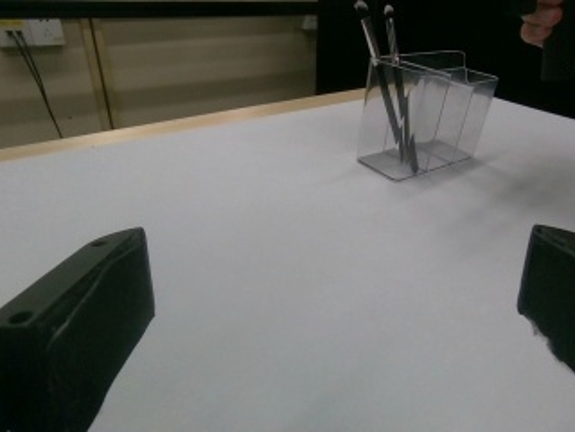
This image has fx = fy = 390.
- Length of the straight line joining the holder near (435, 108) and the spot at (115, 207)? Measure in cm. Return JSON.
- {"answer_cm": 28.0}
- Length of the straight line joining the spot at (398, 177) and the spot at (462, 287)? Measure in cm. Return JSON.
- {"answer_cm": 14.2}
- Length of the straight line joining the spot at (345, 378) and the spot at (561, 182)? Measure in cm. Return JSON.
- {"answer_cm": 33.0}
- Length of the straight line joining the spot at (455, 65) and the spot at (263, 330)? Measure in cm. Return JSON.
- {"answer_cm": 34.8}
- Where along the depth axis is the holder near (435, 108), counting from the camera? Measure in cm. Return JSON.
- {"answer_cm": 34.0}
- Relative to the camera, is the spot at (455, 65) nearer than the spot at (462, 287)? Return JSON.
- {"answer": false}
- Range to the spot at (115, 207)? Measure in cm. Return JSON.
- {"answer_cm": 30.4}
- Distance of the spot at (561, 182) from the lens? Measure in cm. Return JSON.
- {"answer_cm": 37.8}
